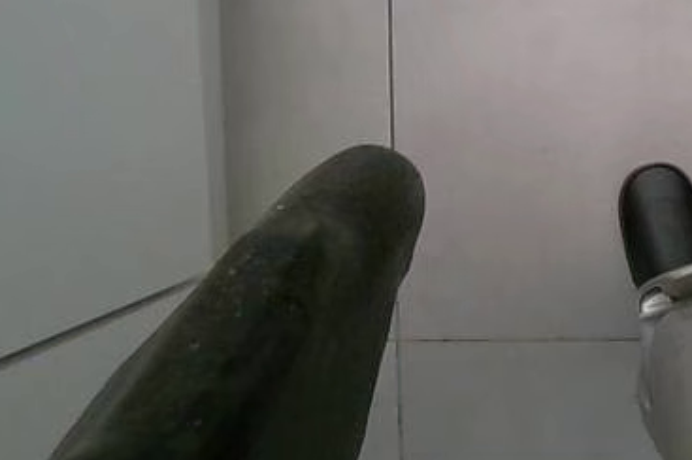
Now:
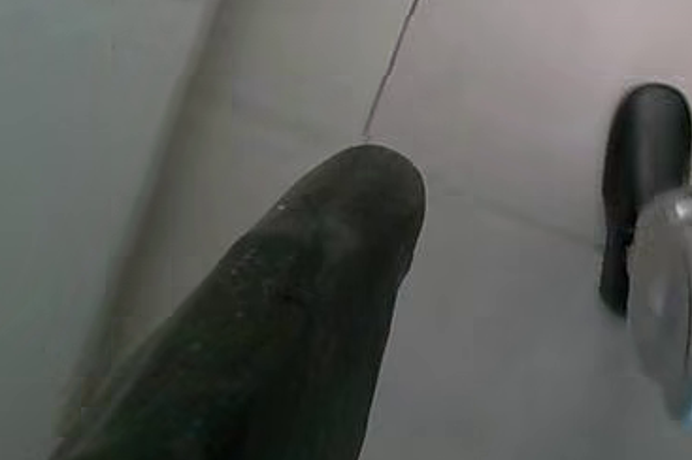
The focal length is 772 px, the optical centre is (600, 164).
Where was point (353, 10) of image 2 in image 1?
hidden
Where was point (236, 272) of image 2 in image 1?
on the gripper
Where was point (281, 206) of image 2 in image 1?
on the gripper
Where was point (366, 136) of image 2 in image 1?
hidden
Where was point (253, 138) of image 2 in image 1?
hidden
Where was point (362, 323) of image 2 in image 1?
on the gripper
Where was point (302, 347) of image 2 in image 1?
on the gripper
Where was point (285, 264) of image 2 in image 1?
on the gripper
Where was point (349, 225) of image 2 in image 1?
on the gripper
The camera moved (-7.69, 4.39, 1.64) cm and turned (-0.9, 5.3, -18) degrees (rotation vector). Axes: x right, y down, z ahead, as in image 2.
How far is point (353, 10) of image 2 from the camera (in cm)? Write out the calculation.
Same point in image 1: hidden, so can't triangulate
Estimated depth: about 59.8 cm
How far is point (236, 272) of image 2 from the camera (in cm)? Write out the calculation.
Same point in image 1: it moves with the camera, so can't triangulate
Estimated depth: about 6.8 cm
